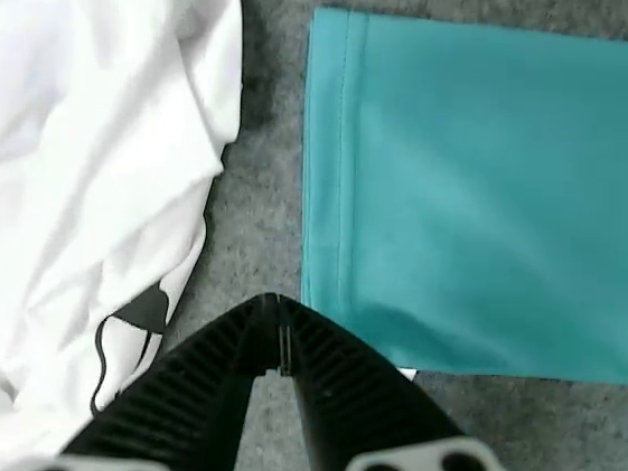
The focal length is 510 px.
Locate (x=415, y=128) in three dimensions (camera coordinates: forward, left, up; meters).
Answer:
(0.197, -0.039, 0.041)

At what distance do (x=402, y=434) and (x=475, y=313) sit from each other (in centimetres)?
15.2

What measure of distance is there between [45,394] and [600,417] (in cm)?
25.1

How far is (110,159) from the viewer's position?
0.527 ft

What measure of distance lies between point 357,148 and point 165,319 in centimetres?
10.2

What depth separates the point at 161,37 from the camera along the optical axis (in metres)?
0.145

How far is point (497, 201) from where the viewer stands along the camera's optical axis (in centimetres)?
20.8

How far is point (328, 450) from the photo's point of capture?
0.273 ft

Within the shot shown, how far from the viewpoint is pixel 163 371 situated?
9.8 centimetres

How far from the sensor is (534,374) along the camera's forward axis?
238 mm

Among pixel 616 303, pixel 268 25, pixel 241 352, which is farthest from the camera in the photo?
pixel 616 303

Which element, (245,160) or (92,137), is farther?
(245,160)

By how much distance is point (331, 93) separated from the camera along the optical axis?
19.2 cm

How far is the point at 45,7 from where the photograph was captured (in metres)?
0.145

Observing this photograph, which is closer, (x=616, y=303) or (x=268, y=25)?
(x=268, y=25)

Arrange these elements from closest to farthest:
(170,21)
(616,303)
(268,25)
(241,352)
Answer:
(241,352), (170,21), (268,25), (616,303)

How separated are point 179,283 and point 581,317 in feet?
0.568

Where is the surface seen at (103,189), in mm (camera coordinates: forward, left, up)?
(166, 69, 15)

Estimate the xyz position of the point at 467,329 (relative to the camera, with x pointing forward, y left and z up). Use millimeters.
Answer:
(228, -68, -41)

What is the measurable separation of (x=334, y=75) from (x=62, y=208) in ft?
0.351

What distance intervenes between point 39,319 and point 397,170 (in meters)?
0.151

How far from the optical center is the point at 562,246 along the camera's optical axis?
216 mm
